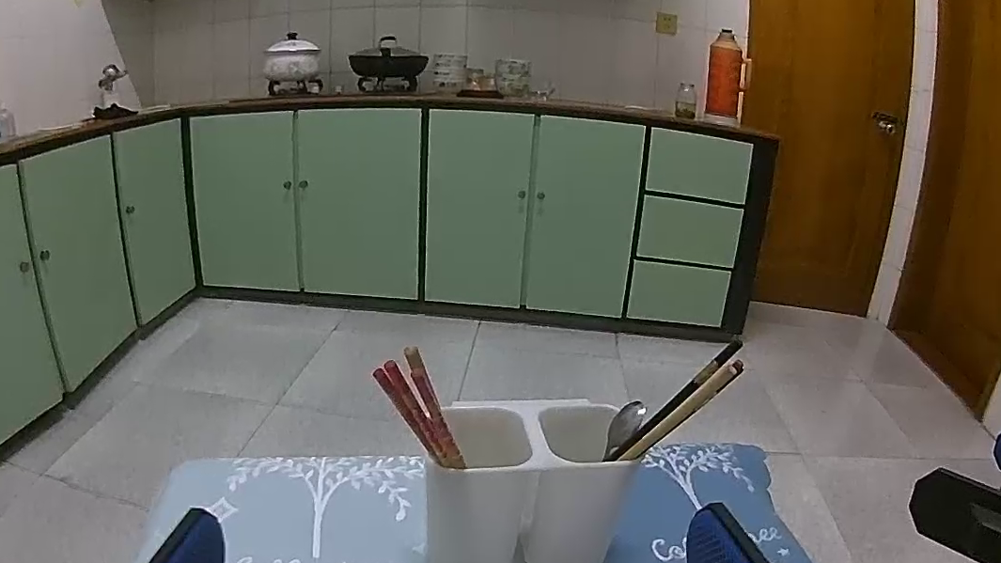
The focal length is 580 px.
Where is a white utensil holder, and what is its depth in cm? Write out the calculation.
Pixel: (536, 483)
Endpoints: (426, 493), (627, 490)
Apparent span = sqrt((627 - 426)^2 + (493 - 490)^2) = 201 px
Actual span ≈ 13.8 cm
Distance from the camera = focal length * actual span / apparent span = 580 * 13.8 / 201 = 39.8 cm
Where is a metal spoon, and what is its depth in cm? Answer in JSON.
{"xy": [624, 424], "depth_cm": 40.8}
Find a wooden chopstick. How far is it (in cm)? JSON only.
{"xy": [728, 372], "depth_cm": 31.1}
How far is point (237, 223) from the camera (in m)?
2.061
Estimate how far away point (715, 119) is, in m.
1.742
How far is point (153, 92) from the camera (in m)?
2.360
